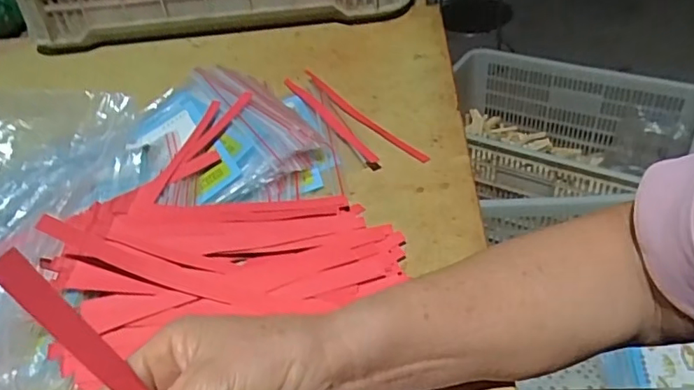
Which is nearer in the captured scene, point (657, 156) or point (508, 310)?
point (508, 310)

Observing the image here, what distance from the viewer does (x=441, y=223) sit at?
0.44 meters

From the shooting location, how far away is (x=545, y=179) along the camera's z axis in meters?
1.24

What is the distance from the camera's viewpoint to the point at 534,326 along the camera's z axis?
30.8 centimetres

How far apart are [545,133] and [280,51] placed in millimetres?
1117

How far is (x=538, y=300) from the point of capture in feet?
1.02

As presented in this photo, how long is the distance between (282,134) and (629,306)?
307 mm

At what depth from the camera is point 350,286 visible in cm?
39.4

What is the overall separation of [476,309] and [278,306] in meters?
0.15

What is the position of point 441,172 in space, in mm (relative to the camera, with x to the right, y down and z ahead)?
(83, -20, 484)

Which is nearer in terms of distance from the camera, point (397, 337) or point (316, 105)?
point (397, 337)

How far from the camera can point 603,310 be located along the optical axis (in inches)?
12.83

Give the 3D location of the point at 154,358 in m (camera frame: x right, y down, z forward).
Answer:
(-0.091, 0.077, 0.258)

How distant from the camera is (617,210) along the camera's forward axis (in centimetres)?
36.8

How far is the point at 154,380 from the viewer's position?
256 millimetres

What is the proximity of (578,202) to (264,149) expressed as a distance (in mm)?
782

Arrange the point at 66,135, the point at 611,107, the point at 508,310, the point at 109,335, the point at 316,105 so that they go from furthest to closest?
the point at 611,107, the point at 316,105, the point at 66,135, the point at 109,335, the point at 508,310

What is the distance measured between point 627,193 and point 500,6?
4.102ft

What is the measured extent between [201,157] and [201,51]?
0.863 ft

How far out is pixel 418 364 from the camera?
286mm

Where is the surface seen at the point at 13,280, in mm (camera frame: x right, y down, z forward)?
(-131, 34, 216)

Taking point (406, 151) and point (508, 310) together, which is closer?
point (508, 310)

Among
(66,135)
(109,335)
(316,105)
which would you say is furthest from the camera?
(316,105)
